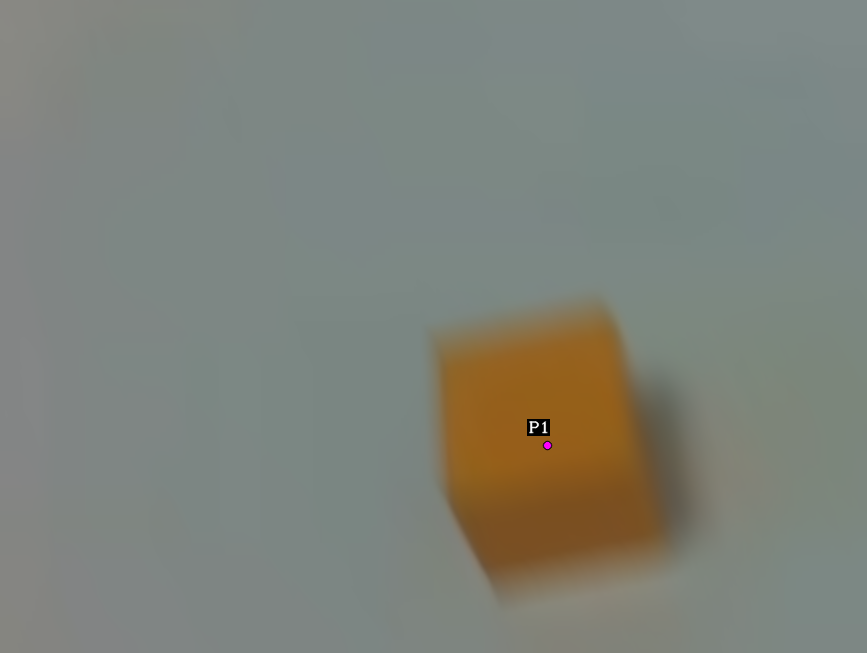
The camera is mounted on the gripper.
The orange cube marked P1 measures 4.5cm across.
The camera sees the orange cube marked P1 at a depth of 34.0cm.
